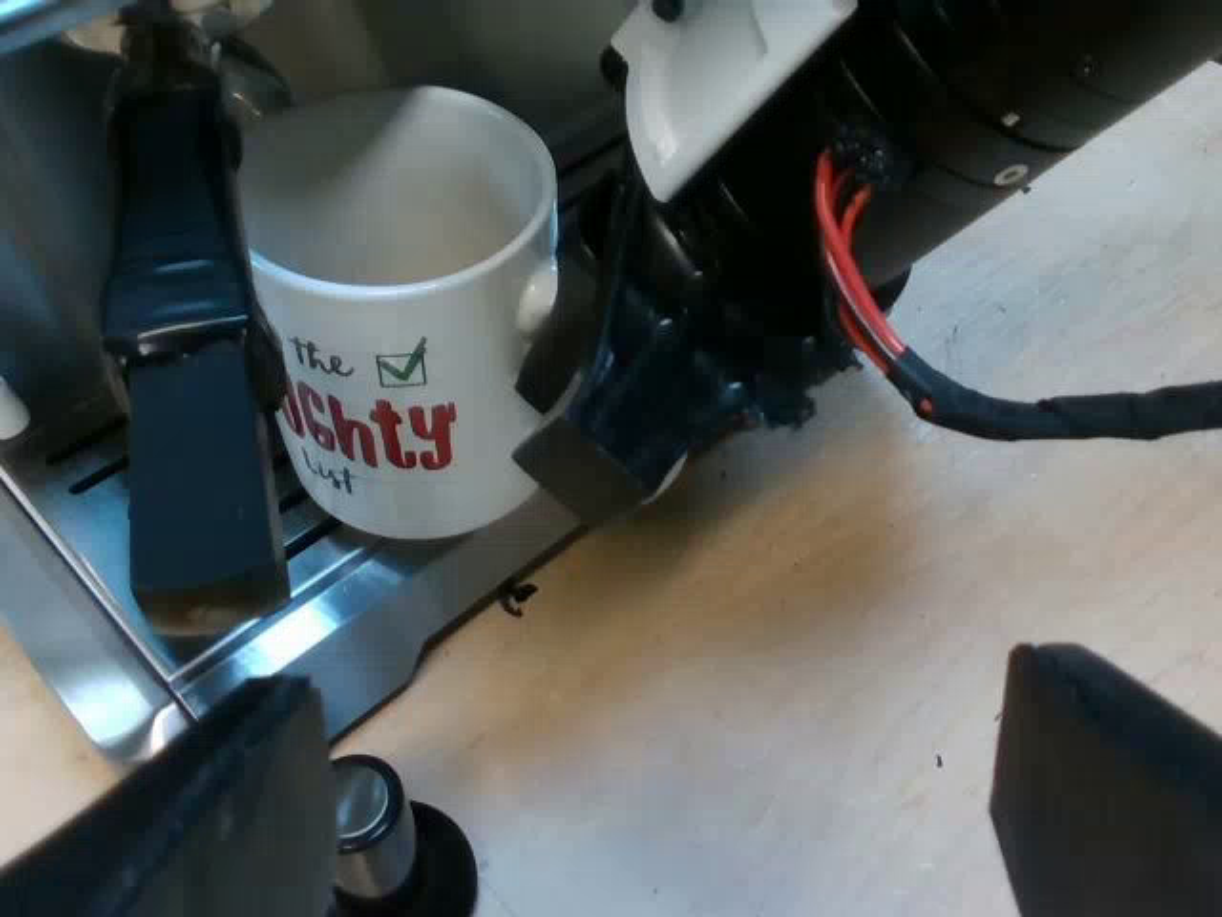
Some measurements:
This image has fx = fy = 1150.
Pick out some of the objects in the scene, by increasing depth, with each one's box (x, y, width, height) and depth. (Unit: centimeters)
- black portafilter: [103, 27, 185, 605], 19.2 cm
- silver espresso machine: [0, 0, 634, 762], 33.3 cm

